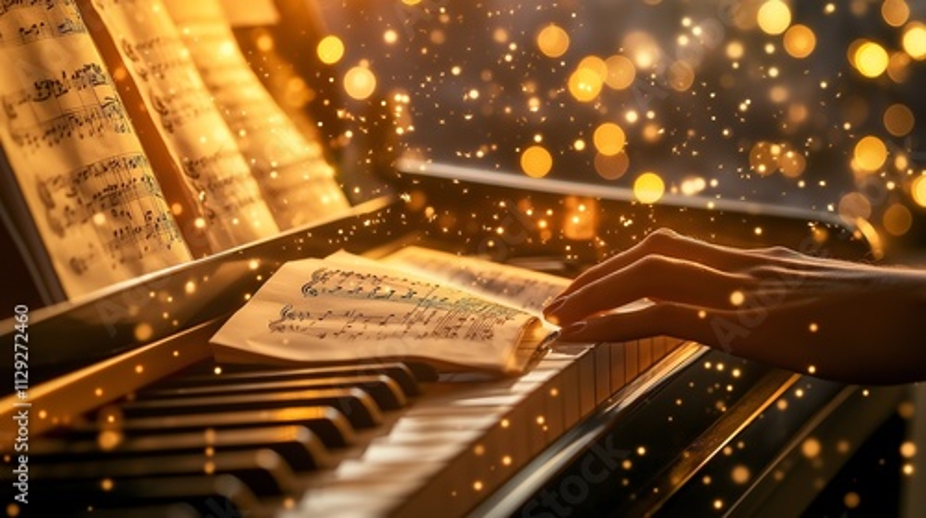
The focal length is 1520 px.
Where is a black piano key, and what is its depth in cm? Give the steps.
Pixel: (193, 441)
Endpoints: (30, 448), (323, 444)
Size in the image = √((323 - 30)² + (448 - 444)²) = 293 px
True size ≈ 9.1 cm
Depth = focal length · true size / size in the image = 1520 · 9.1 / 293 = 47.2 cm
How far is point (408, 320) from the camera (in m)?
0.583
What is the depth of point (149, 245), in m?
0.568
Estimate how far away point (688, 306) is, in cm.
58.0
